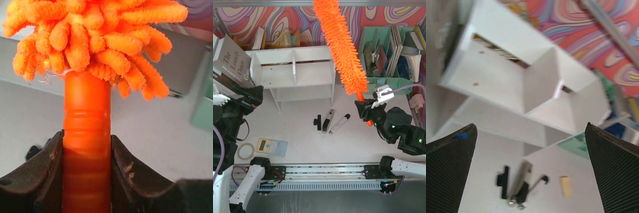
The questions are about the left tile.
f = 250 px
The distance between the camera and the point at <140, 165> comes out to 10 cm.
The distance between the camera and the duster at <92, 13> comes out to 11 cm.
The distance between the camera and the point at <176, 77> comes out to 64 cm.
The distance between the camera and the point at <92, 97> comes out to 12 cm.
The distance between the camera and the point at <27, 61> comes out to 12 cm.
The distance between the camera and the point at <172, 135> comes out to 55 cm.
